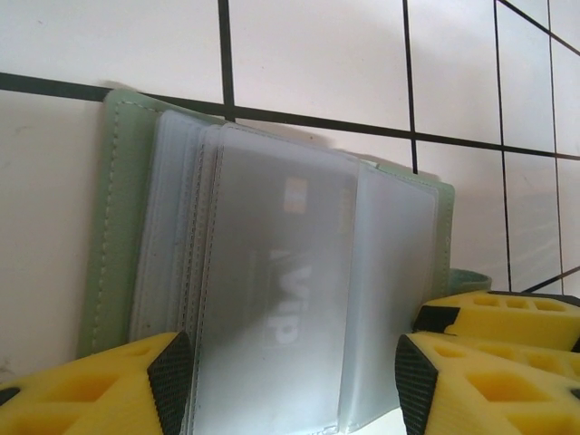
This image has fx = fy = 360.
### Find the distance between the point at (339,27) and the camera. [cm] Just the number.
14.5

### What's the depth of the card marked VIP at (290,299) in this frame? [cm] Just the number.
11.4

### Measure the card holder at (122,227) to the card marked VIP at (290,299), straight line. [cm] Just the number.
5.4

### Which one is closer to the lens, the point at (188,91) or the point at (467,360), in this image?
point at (467,360)

